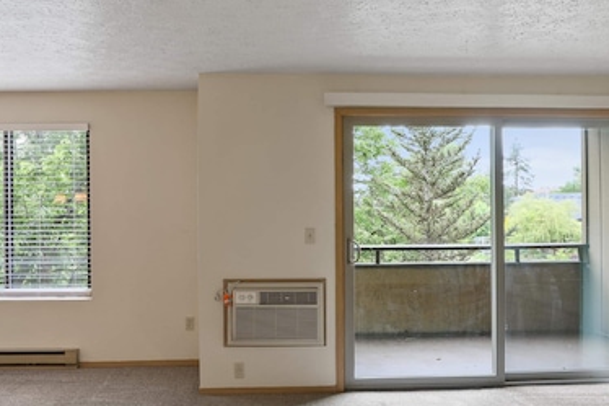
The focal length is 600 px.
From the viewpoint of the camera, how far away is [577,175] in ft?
16.0

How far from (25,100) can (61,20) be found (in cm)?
255

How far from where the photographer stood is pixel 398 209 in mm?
4725

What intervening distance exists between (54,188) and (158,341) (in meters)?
1.66

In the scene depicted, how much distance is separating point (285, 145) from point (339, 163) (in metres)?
0.44

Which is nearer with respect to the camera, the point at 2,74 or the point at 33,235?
the point at 2,74

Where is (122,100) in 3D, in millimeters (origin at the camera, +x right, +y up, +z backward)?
(-1629, 921, -5257)

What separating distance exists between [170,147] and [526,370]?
349cm

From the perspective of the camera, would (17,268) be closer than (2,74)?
No

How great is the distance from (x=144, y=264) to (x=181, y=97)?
1536mm

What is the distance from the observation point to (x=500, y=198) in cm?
476

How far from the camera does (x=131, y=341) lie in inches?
209

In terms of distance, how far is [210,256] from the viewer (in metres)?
4.52

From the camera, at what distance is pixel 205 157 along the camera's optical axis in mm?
4483

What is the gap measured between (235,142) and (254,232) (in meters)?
0.70

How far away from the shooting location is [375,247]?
4.70 meters

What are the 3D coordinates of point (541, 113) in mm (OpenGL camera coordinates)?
(1845, 704, -4740)

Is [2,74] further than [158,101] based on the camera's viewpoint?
No

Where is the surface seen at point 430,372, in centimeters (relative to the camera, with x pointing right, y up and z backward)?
(97, -131, -475)

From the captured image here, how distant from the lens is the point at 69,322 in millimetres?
5261

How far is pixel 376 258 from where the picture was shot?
4.71 m
